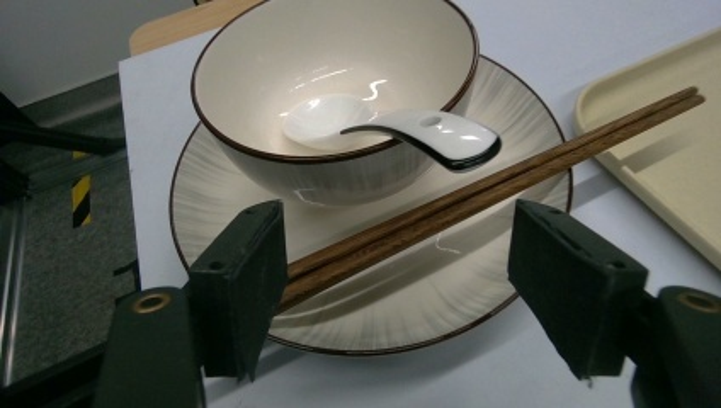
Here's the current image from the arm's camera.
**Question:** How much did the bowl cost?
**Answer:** Can't tell from the photo.

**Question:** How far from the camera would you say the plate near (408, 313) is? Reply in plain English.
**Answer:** Looking through the camera, the plate near (408, 313) is about 147mm away.

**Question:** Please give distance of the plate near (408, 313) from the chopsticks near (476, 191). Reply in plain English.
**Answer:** Measured in 3D, the distance from the plate near (408, 313) to the chopsticks near (476, 191) is 55mm.

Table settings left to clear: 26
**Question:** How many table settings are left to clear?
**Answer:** 26 table settings

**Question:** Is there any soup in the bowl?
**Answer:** No, there is no soup in the bowl.

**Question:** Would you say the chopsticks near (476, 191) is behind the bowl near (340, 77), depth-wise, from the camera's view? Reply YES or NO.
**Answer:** NO.

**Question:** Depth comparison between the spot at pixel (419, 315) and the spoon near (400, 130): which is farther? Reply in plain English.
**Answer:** Comparing the spot at pixel (419, 315) with the spoon near (400, 130), the object at greater depth is the spot at pixel (419, 315).

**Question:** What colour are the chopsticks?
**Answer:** The chopsticks are brown.

